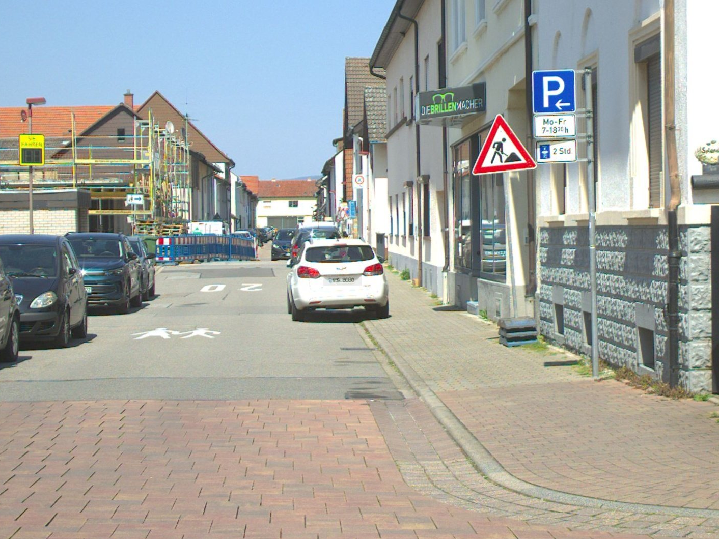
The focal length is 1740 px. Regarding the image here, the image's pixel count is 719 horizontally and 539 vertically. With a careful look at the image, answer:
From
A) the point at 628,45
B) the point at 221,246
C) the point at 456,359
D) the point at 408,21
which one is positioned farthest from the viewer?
the point at 221,246

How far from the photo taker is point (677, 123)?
48.9 feet

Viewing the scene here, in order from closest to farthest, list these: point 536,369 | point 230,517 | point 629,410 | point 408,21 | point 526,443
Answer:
point 230,517, point 526,443, point 629,410, point 536,369, point 408,21

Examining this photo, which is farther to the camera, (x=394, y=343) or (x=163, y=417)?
(x=394, y=343)

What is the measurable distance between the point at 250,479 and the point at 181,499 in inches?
38.6

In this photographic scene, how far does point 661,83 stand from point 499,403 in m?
3.41

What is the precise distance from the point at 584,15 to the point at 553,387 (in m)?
5.23

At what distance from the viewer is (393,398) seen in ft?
55.8

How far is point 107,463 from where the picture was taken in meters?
11.9

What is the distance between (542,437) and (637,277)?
4470 millimetres

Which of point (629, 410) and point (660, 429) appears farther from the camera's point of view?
point (629, 410)

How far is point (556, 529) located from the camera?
9.15 meters

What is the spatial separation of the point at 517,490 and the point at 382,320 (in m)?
21.5

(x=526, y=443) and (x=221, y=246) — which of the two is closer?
(x=526, y=443)

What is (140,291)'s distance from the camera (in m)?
35.4

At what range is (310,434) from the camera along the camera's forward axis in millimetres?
13766

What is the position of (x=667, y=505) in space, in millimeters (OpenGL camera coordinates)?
(1680, -1276, -9516)

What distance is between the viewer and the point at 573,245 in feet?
69.1

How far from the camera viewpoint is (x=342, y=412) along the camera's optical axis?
15.8 metres

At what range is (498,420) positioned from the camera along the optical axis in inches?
568

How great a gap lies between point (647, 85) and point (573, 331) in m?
5.57

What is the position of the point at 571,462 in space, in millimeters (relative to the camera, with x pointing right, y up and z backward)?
(1385, -1251, -11388)

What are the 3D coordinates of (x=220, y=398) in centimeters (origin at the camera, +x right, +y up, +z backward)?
(-133, -123, -1671)
